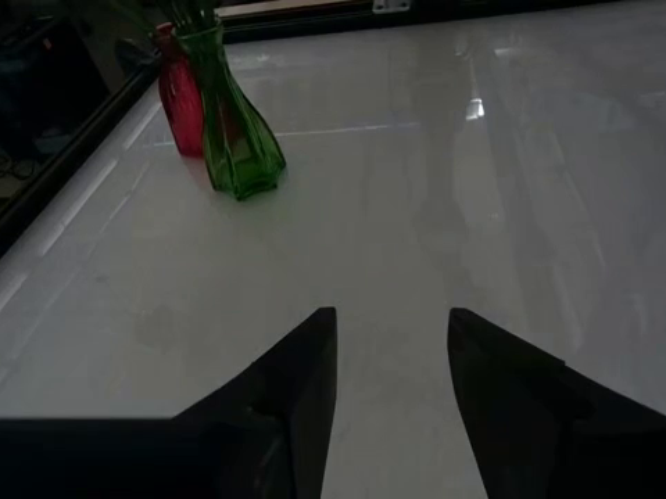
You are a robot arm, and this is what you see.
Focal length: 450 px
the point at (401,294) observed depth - 28.0 cm
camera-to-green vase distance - 33.9 cm
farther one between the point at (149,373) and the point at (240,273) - the point at (240,273)
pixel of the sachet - not found
